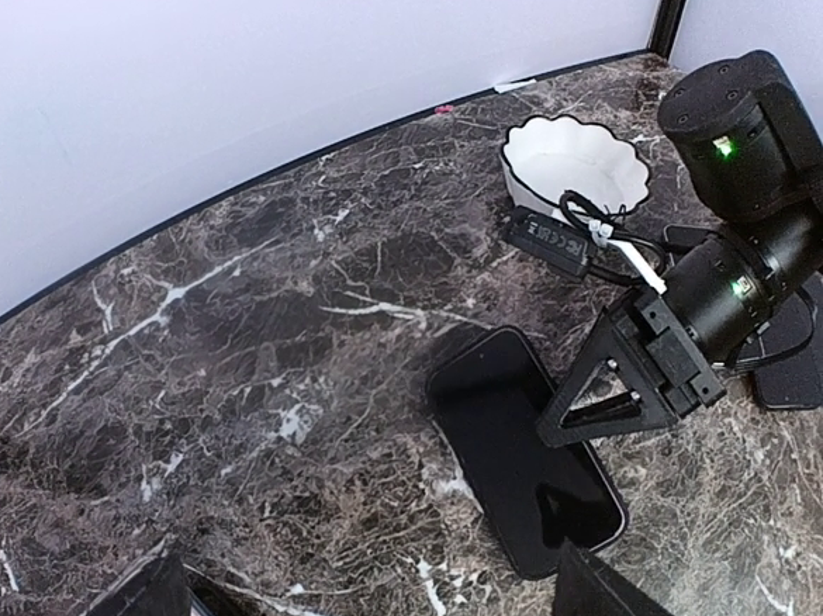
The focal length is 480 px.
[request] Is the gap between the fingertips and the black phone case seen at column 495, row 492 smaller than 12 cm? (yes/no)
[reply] No.
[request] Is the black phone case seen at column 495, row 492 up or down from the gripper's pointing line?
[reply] Down.
